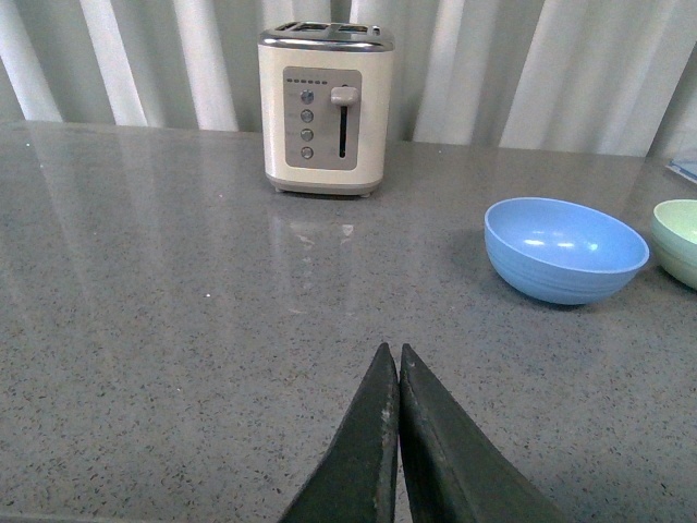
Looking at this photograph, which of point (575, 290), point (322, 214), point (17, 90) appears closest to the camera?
point (575, 290)

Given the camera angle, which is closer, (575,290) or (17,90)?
(575,290)

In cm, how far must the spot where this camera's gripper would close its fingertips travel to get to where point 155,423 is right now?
21.0

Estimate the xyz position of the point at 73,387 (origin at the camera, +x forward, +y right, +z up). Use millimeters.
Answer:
(277, -177, -77)

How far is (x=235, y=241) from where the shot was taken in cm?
45.4

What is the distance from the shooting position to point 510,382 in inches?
11.68

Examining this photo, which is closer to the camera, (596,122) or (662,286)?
(662,286)

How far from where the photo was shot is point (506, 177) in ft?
2.19

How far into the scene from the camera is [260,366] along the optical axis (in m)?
0.30

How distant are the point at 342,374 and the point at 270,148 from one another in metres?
0.32

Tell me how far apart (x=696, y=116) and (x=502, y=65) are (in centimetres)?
34.6

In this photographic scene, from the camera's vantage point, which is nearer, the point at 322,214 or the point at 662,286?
the point at 662,286

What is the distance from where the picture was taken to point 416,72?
743 millimetres

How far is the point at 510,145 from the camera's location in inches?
31.25

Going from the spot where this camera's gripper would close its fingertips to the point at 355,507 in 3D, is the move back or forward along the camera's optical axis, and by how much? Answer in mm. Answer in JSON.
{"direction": "back", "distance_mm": 45}

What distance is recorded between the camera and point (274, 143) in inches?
19.87

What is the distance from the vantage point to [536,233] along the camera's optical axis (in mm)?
434

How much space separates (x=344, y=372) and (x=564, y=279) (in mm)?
182

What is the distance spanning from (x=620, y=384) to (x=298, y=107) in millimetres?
394

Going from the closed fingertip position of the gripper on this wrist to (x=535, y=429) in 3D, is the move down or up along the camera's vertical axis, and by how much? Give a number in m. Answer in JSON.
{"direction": "down", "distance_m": 0.078}

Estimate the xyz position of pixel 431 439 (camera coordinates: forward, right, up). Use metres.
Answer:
(0.070, 0.014, -0.028)

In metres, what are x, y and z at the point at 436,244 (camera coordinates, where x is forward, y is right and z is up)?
(0.464, 0.094, 0.025)

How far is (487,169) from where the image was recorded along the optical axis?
2.283 ft

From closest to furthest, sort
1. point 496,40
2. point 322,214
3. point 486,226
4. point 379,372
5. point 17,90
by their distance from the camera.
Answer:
point 379,372, point 486,226, point 322,214, point 496,40, point 17,90

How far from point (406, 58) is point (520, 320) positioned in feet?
1.80

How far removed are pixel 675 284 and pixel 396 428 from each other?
45.6 cm

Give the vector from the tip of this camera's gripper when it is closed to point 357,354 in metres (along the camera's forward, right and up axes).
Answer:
(0.213, -0.002, -0.041)
